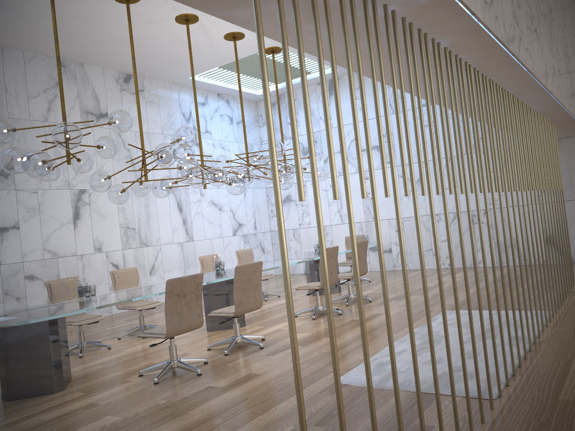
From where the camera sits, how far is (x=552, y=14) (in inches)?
245

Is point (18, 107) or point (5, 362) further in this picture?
point (18, 107)

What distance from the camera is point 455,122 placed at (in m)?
3.30

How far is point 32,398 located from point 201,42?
6.90 metres

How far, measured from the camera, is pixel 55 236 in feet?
29.7

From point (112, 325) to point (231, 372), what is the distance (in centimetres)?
436

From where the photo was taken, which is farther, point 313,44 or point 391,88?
point 391,88

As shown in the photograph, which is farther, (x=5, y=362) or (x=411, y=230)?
(x=411, y=230)

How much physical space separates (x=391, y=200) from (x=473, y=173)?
28.0 ft

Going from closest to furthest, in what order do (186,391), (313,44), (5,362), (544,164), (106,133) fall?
(313,44) → (186,391) → (5,362) → (544,164) → (106,133)

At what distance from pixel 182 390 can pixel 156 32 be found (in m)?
6.55

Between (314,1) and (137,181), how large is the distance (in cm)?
498

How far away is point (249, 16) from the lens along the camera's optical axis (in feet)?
8.58

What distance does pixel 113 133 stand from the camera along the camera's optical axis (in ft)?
33.7

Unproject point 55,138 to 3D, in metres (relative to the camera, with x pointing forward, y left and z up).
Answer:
(4.92, 2.29, 0.76)

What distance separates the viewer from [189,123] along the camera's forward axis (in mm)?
12047

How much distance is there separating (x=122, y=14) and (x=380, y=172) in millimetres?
6832

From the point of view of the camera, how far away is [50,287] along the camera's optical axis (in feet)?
21.9

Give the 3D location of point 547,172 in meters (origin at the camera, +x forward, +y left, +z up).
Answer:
(6.42, -3.36, 0.56)

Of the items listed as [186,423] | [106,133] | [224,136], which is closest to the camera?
[186,423]

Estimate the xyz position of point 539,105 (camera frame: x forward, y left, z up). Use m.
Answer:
(6.06, -3.06, 1.34)

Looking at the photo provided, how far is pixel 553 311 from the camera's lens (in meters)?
5.70

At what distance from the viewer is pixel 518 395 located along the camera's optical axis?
11.6 ft
